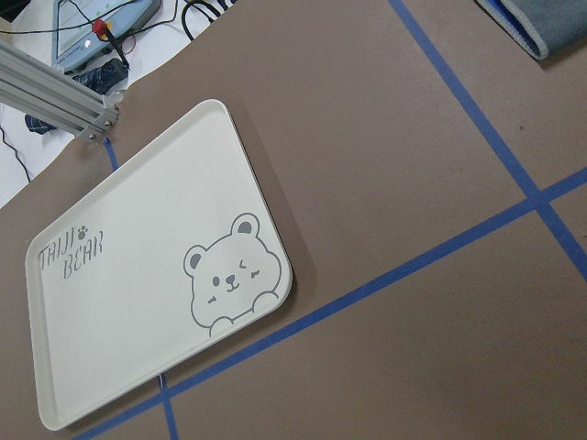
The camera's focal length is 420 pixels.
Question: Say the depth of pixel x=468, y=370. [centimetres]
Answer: 31.0

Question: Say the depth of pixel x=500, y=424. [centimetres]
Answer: 29.2

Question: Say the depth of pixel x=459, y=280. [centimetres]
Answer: 32.7

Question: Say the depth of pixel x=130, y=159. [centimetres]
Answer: 54.0

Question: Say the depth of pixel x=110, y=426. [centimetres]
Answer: 46.5

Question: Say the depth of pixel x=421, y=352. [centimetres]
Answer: 32.8

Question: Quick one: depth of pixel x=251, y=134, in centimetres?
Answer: 46.6

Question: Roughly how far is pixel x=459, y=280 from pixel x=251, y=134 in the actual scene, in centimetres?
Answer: 26.4

